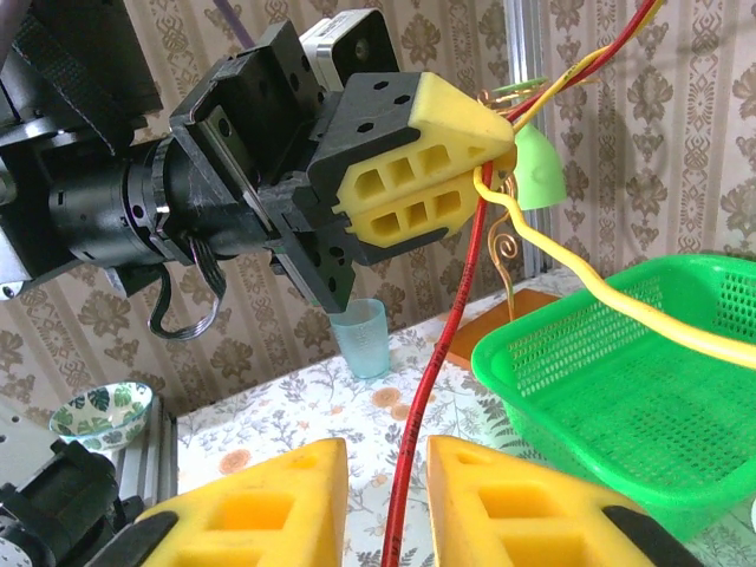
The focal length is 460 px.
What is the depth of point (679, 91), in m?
0.58
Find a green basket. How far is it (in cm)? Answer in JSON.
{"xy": [650, 418], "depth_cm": 48.1}
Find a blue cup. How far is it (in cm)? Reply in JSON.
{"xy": [360, 327], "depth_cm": 60.4}
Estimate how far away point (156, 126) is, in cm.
61.0
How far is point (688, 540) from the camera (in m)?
0.36
